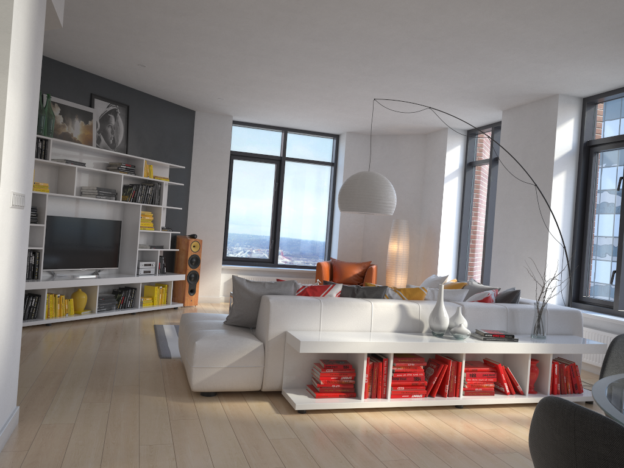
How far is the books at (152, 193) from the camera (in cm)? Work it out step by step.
Edges: (157, 182), (157, 205)
True size ≈ 31.7 cm
Apparent size = 205 − 182 = 23 px
Focal length ≈ 540 px
Depth = focal length × true size ÷ apparent size = 540 × 31.7 ÷ 23 = 744.3 cm
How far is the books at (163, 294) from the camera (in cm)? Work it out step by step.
Edges: (163, 284), (163, 304)
True size ≈ 29.5 cm
Apparent size = 304 − 284 = 20 px
Depth = focal length × true size ÷ apparent size = 540 × 29.5 ÷ 20 = 796.5 cm
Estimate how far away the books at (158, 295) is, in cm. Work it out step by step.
Edges: (159, 285), (158, 305)
True size ≈ 27.4 cm
Apparent size = √((159 − 158)² + (305 − 285)²) = 20 px
Depth = focal length × true size ÷ apparent size = 540 × 27.4 ÷ 20 = 739.8 cm
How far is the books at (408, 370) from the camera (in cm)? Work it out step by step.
Edges: (392, 370), (424, 370)
True size ≈ 23.6 cm
Apparent size = 424 − 392 = 32 px
Depth = focal length × true size ÷ apparent size = 540 × 23.6 ÷ 32 = 398.2 cm
